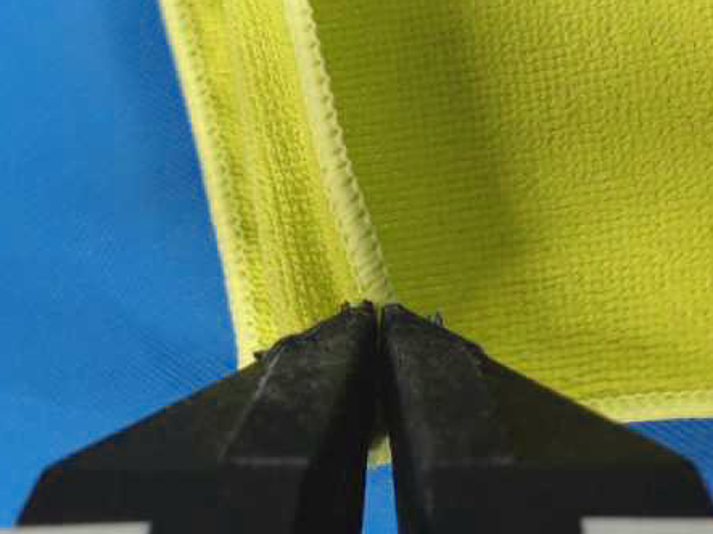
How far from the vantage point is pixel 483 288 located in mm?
194

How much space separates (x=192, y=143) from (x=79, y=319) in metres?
0.05

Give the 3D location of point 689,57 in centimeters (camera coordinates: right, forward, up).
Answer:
(6.2, 19.3, 3.9)

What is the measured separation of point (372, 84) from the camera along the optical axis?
19.8 centimetres

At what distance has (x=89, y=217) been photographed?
0.24 m

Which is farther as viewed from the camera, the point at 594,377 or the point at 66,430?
the point at 66,430

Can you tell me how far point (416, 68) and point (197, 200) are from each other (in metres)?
0.06

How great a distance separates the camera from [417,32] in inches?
7.83

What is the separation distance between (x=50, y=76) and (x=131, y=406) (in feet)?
0.25

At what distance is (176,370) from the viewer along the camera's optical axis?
234mm

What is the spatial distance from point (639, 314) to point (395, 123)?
58 mm

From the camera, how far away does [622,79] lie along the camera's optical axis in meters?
0.19

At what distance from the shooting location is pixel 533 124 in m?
0.20

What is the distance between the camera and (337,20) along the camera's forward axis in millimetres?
200

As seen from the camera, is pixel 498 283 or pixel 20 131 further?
pixel 20 131

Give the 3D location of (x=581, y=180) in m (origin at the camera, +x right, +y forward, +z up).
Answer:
(0.042, 0.194, 0.016)

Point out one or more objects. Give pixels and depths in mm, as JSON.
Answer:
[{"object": "towel", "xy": [605, 132], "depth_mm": 194}]
